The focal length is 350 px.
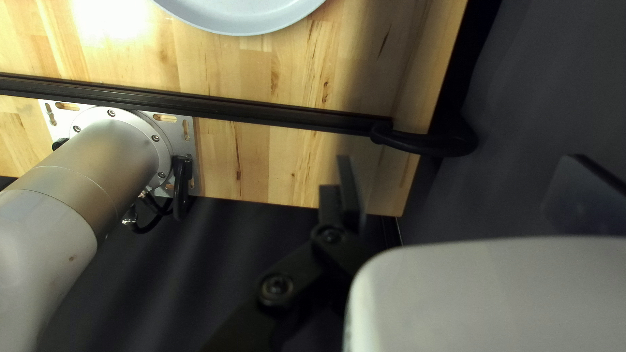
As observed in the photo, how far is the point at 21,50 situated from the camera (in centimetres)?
38.8

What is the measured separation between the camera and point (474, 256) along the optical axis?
2.95 inches

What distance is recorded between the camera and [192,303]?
1.797 feet

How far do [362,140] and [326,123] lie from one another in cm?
5.6

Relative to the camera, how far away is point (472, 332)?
0.198 feet

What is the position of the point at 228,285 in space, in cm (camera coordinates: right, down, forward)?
(-13.5, 18.4, 57.3)

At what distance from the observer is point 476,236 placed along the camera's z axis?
1.482 feet

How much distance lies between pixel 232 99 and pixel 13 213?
0.230m

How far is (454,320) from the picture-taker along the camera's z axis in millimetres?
63

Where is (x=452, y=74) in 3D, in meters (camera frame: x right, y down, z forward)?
(0.204, -0.143, 0.495)

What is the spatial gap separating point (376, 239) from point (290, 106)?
1.352ft

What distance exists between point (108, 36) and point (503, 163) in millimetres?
469

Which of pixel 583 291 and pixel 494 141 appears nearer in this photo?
pixel 583 291

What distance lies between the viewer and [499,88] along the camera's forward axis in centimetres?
42.7

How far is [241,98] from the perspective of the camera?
406mm

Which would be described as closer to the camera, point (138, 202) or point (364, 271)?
point (364, 271)

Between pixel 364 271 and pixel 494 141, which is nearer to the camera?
pixel 364 271

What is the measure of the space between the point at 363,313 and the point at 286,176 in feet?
1.318

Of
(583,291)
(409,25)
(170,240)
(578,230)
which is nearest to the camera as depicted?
(583,291)

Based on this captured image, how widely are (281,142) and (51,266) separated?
0.853ft

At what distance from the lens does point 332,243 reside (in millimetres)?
100

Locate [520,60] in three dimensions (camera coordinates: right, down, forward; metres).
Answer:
(0.239, -0.129, 0.392)

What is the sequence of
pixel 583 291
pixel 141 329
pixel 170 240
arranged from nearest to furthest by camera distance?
pixel 583 291 < pixel 141 329 < pixel 170 240
